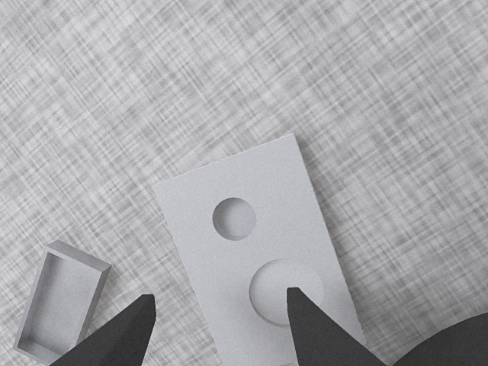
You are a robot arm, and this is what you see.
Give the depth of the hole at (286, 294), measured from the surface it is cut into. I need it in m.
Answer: 0.004
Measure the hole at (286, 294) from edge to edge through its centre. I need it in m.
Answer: 0.039
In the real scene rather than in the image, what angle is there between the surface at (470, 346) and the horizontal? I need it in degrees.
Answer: 82
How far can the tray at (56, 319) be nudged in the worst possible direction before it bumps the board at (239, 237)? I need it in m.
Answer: 0.049
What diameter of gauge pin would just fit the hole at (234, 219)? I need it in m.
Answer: 0.023
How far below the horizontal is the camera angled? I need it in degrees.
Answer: 79
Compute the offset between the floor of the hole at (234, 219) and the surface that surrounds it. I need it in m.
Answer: 0.009
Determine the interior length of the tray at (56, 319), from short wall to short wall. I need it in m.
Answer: 0.069
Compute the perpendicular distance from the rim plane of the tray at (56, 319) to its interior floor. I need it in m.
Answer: 0.008
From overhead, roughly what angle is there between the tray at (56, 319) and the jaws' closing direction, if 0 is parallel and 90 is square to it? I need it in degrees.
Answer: 64
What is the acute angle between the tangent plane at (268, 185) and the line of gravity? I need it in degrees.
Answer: 90
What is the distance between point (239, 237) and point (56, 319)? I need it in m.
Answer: 0.131
